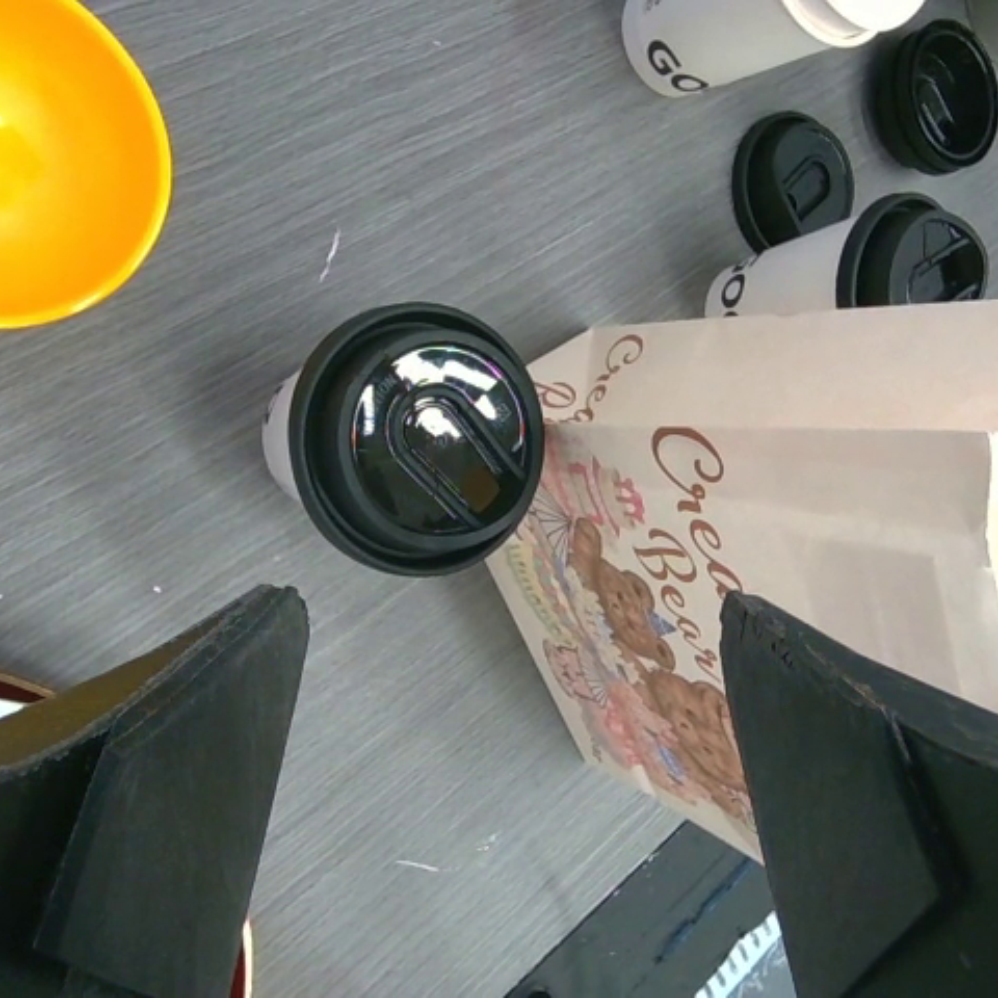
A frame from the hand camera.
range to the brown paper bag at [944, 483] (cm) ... 16.7
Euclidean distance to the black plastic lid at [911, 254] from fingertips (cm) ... 30.4
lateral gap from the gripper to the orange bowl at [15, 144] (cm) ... 17.1 left
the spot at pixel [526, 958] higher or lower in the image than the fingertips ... lower
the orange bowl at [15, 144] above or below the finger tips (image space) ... above
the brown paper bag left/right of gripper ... right
